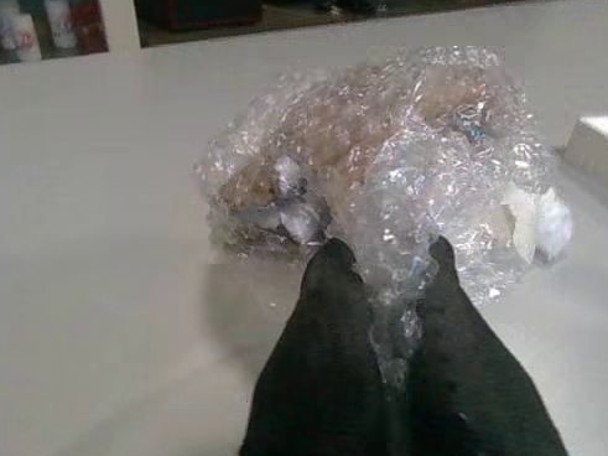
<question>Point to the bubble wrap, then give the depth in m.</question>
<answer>(364,175), 0.10 m</answer>
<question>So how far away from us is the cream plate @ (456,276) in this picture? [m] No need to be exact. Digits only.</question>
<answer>Not in this picture</answer>
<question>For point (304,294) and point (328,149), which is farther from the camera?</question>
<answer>point (328,149)</answer>
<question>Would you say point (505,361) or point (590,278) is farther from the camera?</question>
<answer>point (590,278)</answer>
